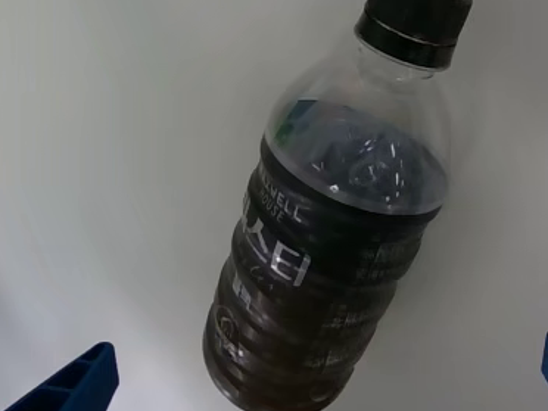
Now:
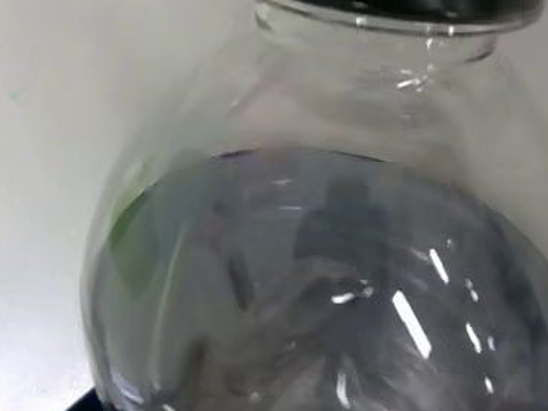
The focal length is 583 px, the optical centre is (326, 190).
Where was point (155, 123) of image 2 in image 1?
[282, 84]
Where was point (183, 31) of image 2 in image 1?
[307, 43]
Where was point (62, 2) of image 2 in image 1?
[251, 18]
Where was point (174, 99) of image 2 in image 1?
[294, 74]
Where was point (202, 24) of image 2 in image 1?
[317, 41]
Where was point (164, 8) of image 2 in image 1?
[300, 31]
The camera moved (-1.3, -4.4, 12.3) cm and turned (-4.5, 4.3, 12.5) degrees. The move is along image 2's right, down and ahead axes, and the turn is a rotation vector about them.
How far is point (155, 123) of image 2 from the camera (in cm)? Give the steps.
In image 1: (282, 84)
Lens distortion: small
Corrected for the turn = (282, 84) rotated by (4.5, -4.3, -12.5) degrees = (209, 52)
Parallax in y = 52 - 123 = -71 px
Pixels from centre = 52 - 190 = -138 px
Depth = (focal length * move down - pixels from centre * move ahead) / parallax = (583 * (-4.4) - (-138) * 12.3) / (-71) = (-2565.2 - (-1697.4)) / (-71) = -867.8 / (-71) = 12.2 cm
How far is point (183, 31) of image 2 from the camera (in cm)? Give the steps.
In image 1: (307, 43)
Lens distortion: small
Corrected for the turn = (307, 43) rotated by (4.5, -4.3, -12.5) degrees = (225, 5)
Parallax in x = 225 - 183 = 42 px
Pixels from centre = 225 - 326 = -101 px
Depth = (focal length * move right - pixels from centre * move ahead) / parallax = (583 * (-1.3) - (-101) * 12.3) / 42 = (-757.9 - (-1242.3)) / 42 = 484.4 / 42 = 11.5 cm
